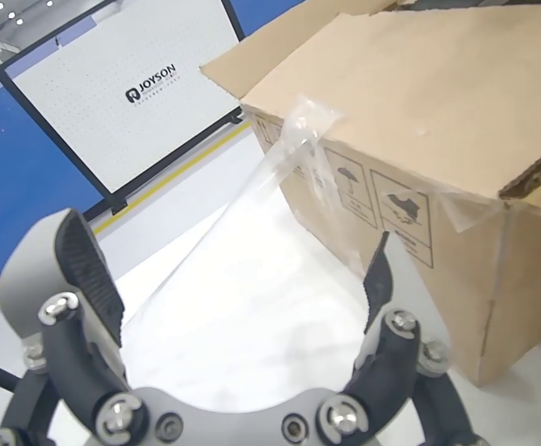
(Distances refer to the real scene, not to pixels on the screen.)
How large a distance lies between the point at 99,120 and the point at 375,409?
232.3 cm

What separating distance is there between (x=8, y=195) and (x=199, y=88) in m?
1.558

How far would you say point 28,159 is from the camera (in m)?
1.755

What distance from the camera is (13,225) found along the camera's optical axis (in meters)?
1.849

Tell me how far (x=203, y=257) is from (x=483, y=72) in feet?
1.088

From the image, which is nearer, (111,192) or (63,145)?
(63,145)

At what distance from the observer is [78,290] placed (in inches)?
3.03

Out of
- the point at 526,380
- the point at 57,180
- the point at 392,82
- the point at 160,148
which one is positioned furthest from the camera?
the point at 160,148

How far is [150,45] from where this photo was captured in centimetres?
190.3

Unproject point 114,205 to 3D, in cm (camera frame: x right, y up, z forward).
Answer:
(-120.2, 13.4, 217.9)

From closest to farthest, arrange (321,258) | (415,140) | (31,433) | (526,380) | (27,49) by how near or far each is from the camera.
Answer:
(31,433) → (415,140) → (526,380) → (321,258) → (27,49)

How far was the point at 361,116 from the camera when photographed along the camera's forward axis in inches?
6.25

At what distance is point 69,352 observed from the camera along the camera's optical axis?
0.206 feet

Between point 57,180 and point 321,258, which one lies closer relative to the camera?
point 321,258

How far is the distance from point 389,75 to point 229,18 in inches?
96.02

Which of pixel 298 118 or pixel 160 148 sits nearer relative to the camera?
pixel 298 118

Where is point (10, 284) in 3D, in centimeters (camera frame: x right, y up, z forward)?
(-6.9, -1.7, 7.0)

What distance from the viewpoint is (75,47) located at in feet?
5.486

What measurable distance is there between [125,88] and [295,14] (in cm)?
199.6

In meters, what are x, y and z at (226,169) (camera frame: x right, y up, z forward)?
(-0.292, 0.364, 1.988)

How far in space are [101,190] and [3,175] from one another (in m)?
0.628

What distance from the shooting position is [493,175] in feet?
0.343

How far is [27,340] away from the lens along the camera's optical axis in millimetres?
72
